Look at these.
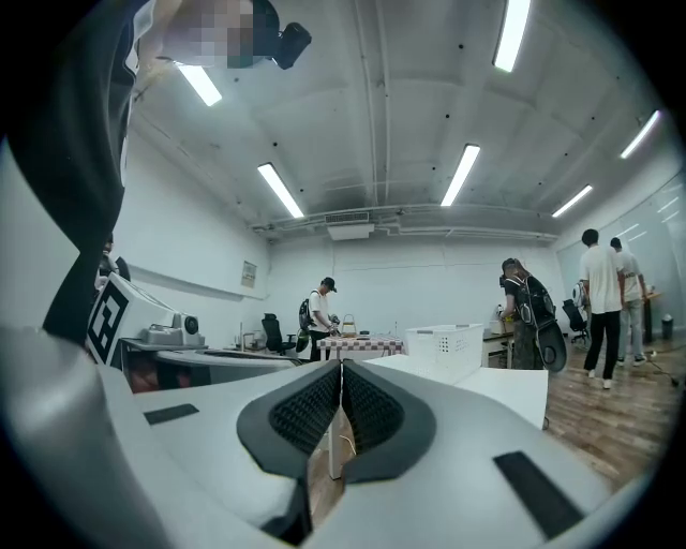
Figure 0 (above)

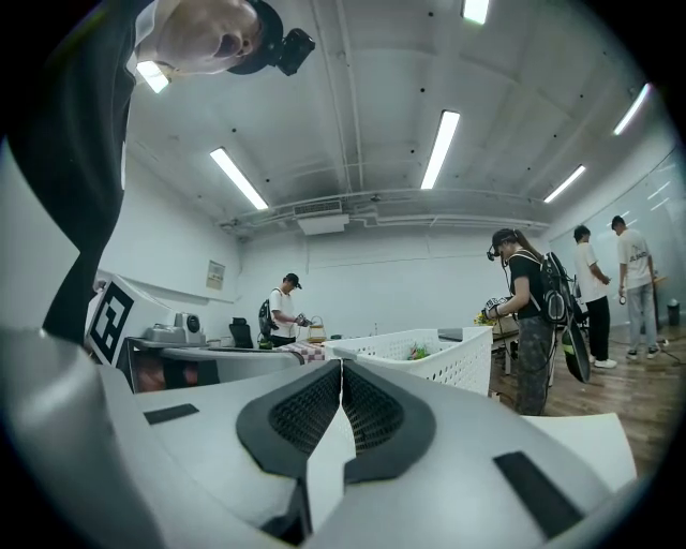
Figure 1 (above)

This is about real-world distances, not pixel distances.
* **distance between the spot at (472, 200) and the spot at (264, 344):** 494 centimeters
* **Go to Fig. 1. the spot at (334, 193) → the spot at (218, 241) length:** 258 centimeters
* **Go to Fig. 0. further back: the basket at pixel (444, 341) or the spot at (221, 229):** The spot at (221, 229)
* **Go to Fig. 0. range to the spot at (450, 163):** 221 centimeters
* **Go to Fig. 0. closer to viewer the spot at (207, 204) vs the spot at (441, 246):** The spot at (207, 204)
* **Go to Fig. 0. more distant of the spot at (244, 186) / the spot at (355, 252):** The spot at (355, 252)
